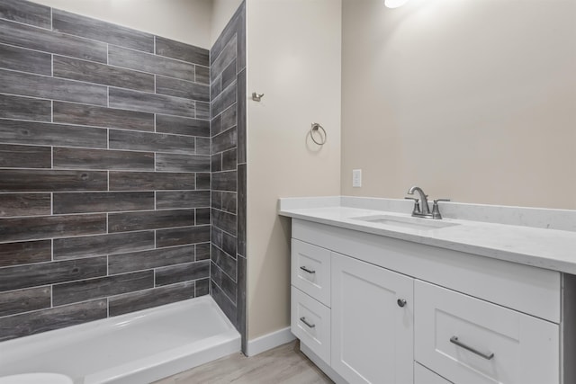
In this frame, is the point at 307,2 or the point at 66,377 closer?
the point at 66,377

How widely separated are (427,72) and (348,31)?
0.78 m

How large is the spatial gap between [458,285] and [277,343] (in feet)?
4.19

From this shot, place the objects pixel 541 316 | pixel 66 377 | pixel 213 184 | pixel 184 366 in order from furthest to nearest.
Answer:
1. pixel 213 184
2. pixel 184 366
3. pixel 66 377
4. pixel 541 316

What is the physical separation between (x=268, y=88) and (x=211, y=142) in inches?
31.7

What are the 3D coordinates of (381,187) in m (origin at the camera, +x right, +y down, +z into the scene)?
(0.61, -0.03, 1.74)

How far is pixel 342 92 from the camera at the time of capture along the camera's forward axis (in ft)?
6.60

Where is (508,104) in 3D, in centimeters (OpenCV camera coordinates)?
(97, -39, 118)

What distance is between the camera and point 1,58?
159cm

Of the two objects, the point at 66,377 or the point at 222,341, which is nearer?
the point at 66,377

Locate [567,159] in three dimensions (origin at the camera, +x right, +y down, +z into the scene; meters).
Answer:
(1.08, -0.12, 1.03)

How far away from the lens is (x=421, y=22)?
1.50 meters

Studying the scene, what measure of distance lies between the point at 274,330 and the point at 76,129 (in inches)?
73.7

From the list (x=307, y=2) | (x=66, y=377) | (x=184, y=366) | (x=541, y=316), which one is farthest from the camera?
(x=307, y=2)

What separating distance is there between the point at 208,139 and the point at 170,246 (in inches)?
36.6

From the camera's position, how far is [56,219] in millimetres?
1738

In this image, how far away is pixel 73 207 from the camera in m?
1.79

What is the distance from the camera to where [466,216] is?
4.32 ft

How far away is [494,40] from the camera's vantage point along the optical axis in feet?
4.00

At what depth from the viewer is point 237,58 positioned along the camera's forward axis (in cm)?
172

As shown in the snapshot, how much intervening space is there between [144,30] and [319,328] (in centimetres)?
238

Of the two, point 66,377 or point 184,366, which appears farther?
point 184,366

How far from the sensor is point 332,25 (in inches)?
77.8
